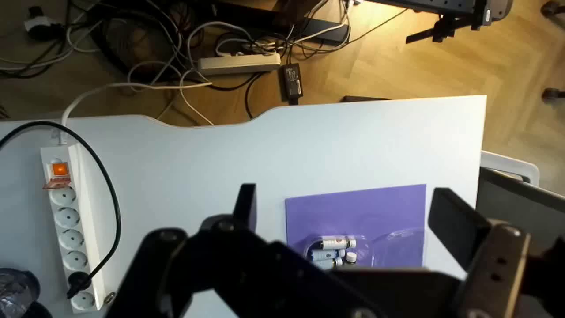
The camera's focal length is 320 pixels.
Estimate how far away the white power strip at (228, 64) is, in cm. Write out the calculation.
Actual size: about 34.6 cm
Edge pixels: (197, 67), (280, 61)
Size in pixels = sqrt((280 - 197)^2 + (67 - 61)^2) = 83 px
Depth = focal length * actual size / size in pixels = 320 * 34.6 / 83 = 133.4 cm
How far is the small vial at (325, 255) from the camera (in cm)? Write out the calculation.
Actual size: about 7.5 cm
Edge pixels: (310, 255), (344, 255)
Size in pixels = 344 - 310 = 34 px
Depth = focal length * actual size / size in pixels = 320 * 7.5 / 34 = 70.6 cm
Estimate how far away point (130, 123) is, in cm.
58.7
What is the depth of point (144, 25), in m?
1.336
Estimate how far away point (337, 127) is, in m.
0.662
